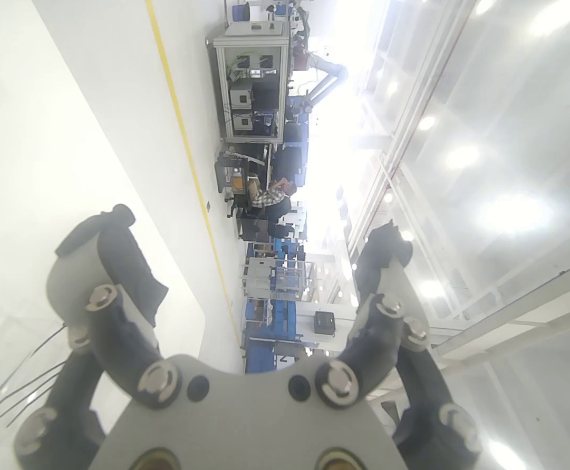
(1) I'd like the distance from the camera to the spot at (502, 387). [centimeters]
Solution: 398
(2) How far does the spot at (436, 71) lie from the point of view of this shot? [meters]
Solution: 3.06
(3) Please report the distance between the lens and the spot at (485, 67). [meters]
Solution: 2.63
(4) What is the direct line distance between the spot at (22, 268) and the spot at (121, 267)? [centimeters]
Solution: 25
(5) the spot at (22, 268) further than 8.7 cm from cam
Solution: yes
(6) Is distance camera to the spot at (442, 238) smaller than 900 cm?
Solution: yes
